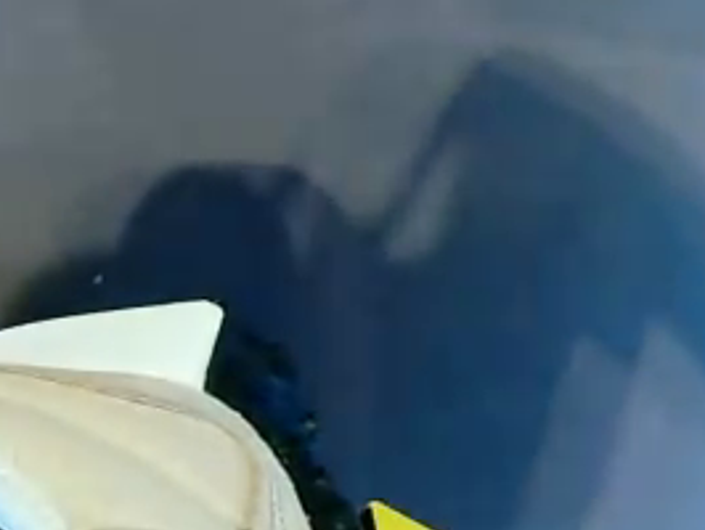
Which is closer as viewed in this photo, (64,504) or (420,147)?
(64,504)

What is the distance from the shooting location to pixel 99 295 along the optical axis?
0.148 meters

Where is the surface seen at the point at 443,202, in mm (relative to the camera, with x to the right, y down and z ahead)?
(30, -20, 180)

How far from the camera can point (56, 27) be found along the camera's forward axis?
14.4 cm

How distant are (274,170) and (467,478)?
0.398 feet

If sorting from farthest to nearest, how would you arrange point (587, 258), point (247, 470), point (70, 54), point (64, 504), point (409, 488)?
1. point (587, 258)
2. point (409, 488)
3. point (70, 54)
4. point (247, 470)
5. point (64, 504)

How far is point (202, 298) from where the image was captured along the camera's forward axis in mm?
157

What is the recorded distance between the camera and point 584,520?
19.7 cm

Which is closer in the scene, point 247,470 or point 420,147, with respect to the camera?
point 247,470

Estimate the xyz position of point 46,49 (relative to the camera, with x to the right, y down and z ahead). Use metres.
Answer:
(-0.092, -0.068, 0.143)

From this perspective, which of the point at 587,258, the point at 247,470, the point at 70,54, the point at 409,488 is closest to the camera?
the point at 247,470

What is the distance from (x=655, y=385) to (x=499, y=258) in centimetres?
9.8

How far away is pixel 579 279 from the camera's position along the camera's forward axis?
0.196 meters

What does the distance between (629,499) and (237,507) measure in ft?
0.666

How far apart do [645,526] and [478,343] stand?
0.133m

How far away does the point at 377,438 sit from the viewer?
0.563 feet

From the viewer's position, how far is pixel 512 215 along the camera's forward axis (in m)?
0.188

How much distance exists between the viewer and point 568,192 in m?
0.195

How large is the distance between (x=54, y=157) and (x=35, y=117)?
1.4 cm

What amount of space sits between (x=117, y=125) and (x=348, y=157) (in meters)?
0.071

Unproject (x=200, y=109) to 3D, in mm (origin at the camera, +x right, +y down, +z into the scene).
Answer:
(-45, -47, 158)

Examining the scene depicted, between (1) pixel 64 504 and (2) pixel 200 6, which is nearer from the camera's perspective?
(1) pixel 64 504

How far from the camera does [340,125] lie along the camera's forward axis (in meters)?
0.170
